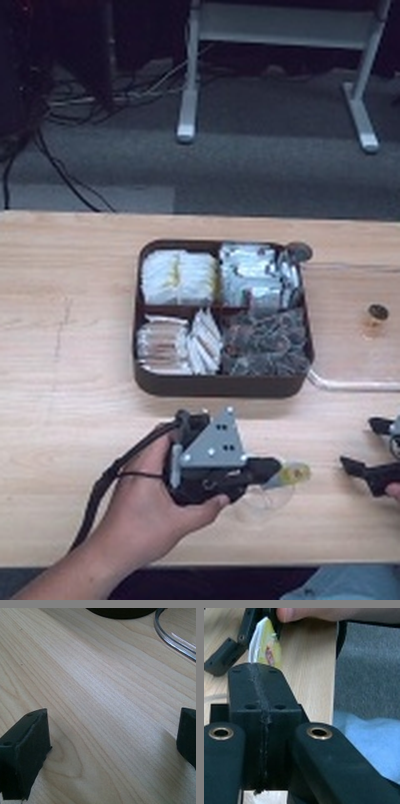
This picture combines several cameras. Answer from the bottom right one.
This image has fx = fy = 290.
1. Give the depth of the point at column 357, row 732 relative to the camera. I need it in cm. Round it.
~36 cm
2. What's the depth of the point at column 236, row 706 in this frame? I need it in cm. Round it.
~9 cm
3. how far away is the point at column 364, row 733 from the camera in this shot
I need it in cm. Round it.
~36 cm
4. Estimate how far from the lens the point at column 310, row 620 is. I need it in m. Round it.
~0.38 m
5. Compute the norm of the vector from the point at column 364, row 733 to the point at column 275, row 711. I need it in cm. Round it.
~28 cm
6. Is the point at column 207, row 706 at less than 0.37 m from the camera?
yes
